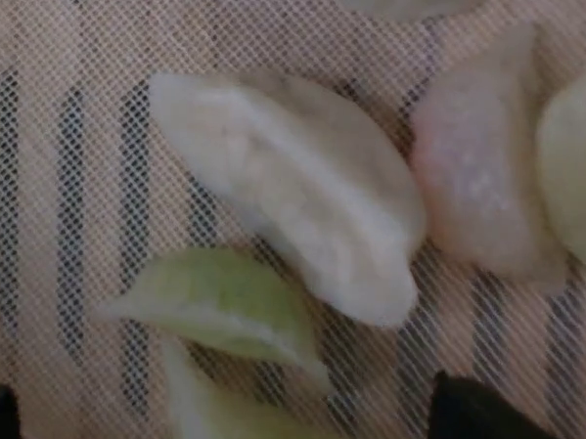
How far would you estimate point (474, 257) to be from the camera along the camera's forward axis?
0.165 metres

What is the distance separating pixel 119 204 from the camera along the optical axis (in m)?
0.170

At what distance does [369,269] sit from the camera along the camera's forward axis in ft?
0.520

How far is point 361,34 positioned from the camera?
0.543 ft

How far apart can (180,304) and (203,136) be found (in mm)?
32

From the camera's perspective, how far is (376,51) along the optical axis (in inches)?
6.52

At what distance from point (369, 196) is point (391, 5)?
0.036 metres

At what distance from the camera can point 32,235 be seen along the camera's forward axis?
0.172 meters

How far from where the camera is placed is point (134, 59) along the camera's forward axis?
17.2cm

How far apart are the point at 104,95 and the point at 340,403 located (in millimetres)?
75

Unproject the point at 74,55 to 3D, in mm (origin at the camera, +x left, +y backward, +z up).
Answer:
(43, -172, 33)

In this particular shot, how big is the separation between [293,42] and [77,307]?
0.216 feet

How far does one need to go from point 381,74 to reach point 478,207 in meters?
0.031

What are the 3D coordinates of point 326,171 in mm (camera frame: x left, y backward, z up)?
(-6, -157, 8)

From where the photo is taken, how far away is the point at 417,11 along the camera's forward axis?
16.3 centimetres

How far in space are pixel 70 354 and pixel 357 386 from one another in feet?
0.184

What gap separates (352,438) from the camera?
171mm

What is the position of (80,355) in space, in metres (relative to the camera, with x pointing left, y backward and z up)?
(0.042, -0.172, -0.027)
